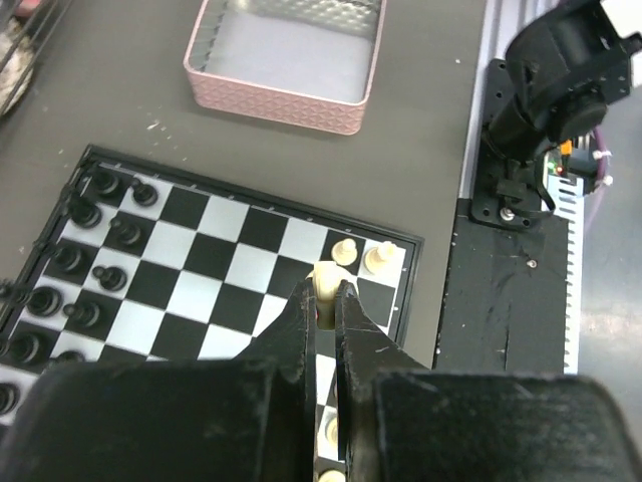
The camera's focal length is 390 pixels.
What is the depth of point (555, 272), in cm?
37.1
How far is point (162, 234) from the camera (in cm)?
33.2
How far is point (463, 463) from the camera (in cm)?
2.9
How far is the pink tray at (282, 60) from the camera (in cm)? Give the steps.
Real size ~ 18.4 cm
Opposite edges: (192, 33), (374, 69)
Size in the image = sqrt((374 - 192)**2 + (69 - 33)**2) = 186 px
Depth = focal length * real size / size in the image = 390 * 18.4 / 186 = 38.6 cm
